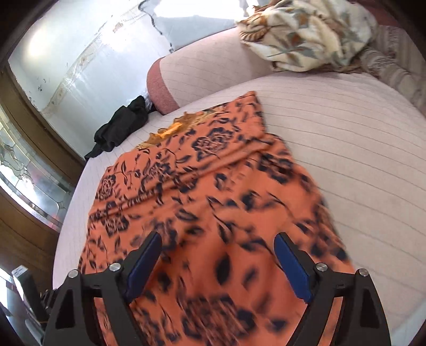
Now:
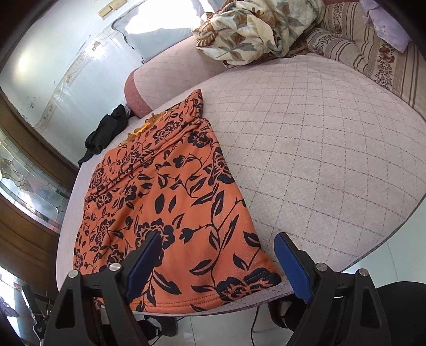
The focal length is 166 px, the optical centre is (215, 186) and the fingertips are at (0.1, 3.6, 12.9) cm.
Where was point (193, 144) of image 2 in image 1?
[268, 174]
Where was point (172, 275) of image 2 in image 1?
out of view
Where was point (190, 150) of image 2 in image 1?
[268, 186]
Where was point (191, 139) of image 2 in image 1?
[260, 164]
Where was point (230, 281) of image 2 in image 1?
out of view
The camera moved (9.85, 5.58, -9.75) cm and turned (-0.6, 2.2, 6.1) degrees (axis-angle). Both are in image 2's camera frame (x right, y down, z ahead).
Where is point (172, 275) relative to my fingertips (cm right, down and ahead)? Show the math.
In image 1: out of view, so can't triangulate
Estimated depth ≈ 17.0 cm
Right of the camera ≈ -5.0 cm
Down from the camera ≈ 10.4 cm
Offset = (right, down, depth) − fingertips = (-5.0, 10.4, 17.0) − (0.1, 3.6, 12.9) = (-5.1, 6.8, 4.1) cm
Between the fingers? no
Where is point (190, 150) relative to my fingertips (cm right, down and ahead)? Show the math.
In image 1: (268, 186)
Lens distortion: small
With the camera's turn undone = (268, 186) rotated by (0.6, -2.2, -6.1) degrees = (261, 179)
Shift in x = 261 − 190 = 71 px
Pixels from centre = 261 − 215 = 46 px
Depth = (focal length × move right − pixels from centre × move ahead) ÷ shift = (166 × 9.85 − 46 × (-9.75)) ÷ 71 = (1635.1 − (-448.5)) ÷ 71 = 2083.6 ÷ 71 = 29.3 cm
Right of the camera = (x − centre x) × depth ÷ focal length = (190 − 215) × 29.3 ÷ 166 = -4.4 cm
Down from the camera = (y − centre y) × depth ÷ focal length = (150 − 186) × 29.3 ÷ 166 = -6.4 cm
Offset = (right, down, depth) − fingertips = (-4.4, -6.4, 29.3) − (0.1, 3.6, 12.9) = (-4.5, -10.0, 16.4) cm
Between the fingers? no
